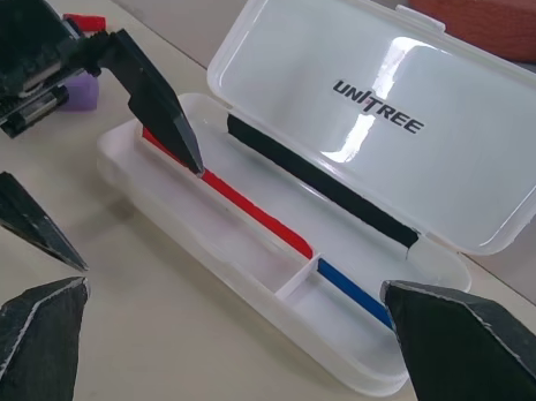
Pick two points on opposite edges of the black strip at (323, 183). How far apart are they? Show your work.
Real size ≈ 13.2 cm
Opposite edges: (228, 122), (414, 242)
Size in pixels = √((414 - 228)² + (242 - 122)²) = 221 px
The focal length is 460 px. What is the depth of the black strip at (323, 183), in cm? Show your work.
Depth = focal length × real size / size in pixels = 460 × 13.2 / 221 = 27.5 cm
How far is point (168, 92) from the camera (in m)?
0.21
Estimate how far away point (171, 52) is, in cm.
35.4
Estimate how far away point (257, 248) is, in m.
0.24
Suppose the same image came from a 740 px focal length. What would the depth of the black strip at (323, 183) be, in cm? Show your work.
Depth = focal length × real size / size in pixels = 740 × 13.2 / 221 = 44.2 cm
